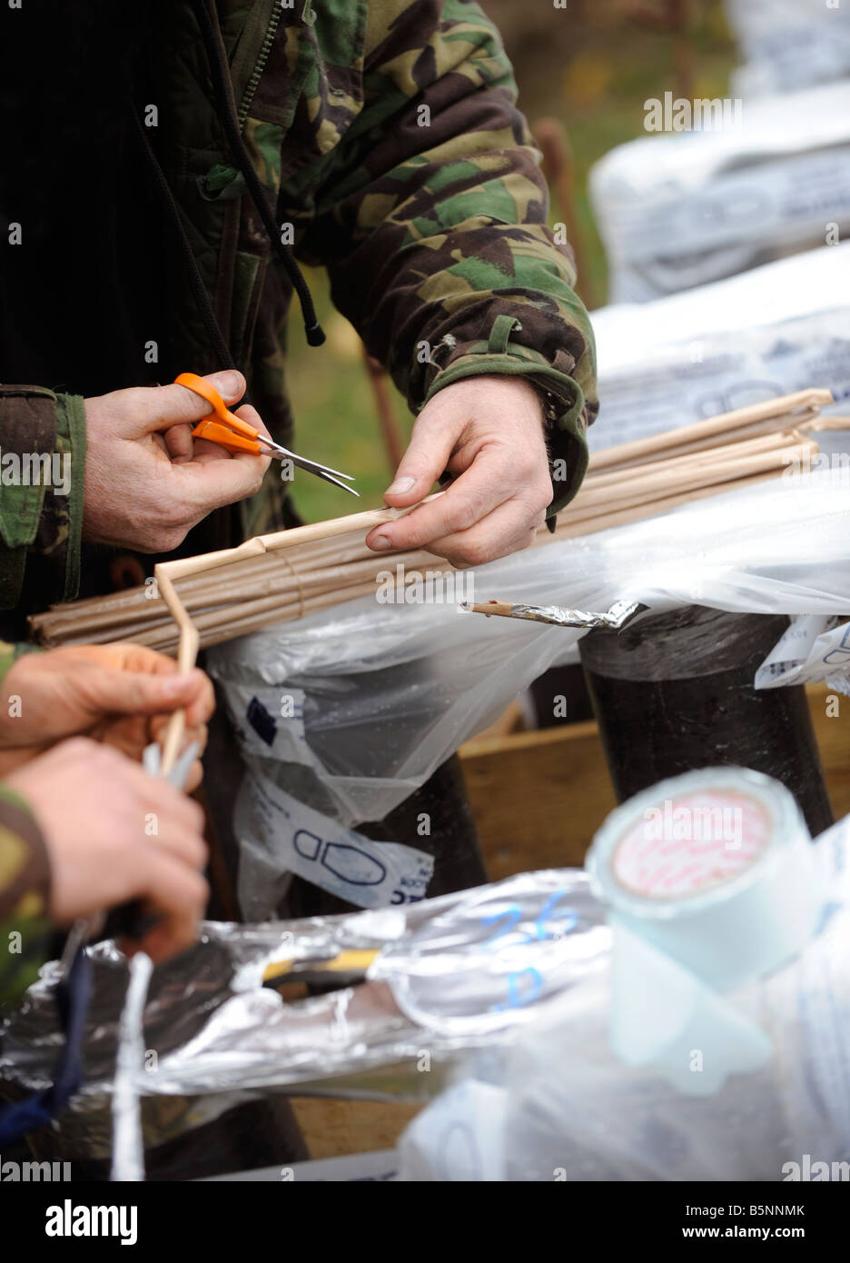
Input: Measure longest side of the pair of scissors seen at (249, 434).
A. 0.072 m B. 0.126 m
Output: B
